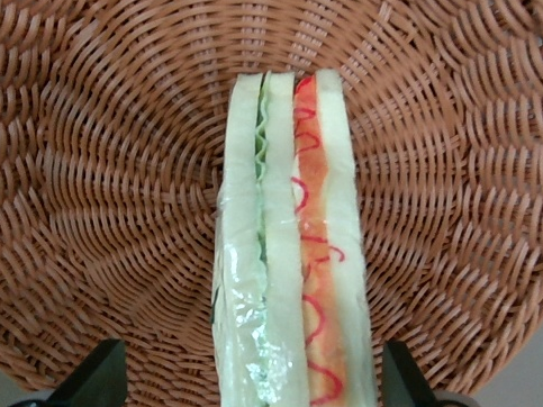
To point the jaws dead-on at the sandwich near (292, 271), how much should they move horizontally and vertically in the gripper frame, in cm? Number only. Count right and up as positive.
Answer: 1.3, 3.4
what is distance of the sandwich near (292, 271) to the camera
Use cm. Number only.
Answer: 14.4
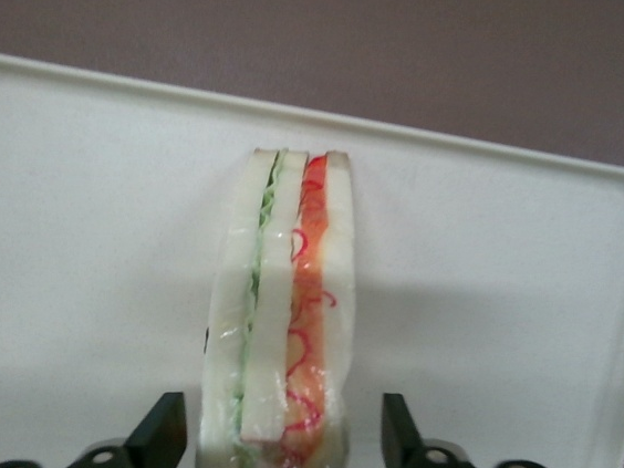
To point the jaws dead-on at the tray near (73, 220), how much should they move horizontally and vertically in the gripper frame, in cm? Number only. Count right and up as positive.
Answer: -10.6, 6.8
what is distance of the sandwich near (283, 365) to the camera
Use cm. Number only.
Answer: 13.8
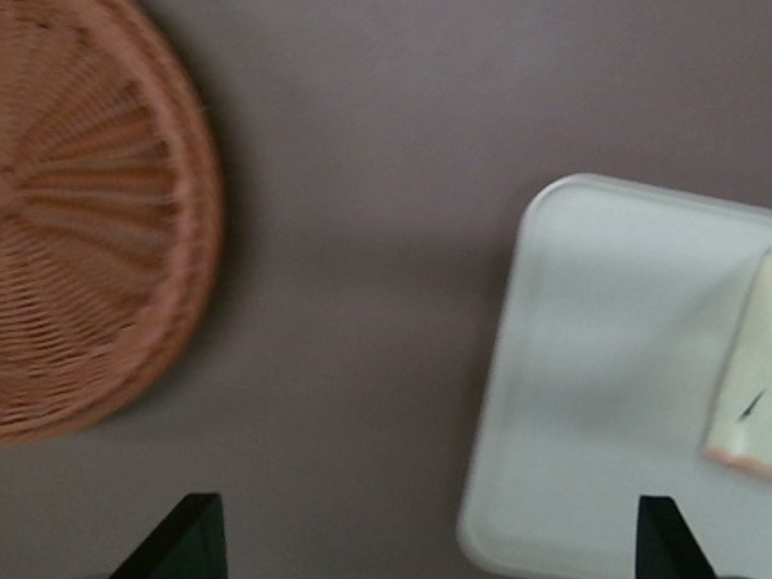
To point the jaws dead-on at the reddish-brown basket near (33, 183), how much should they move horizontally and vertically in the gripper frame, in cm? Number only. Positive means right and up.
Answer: -25.4, 6.7
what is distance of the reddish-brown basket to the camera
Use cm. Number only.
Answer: 40.9
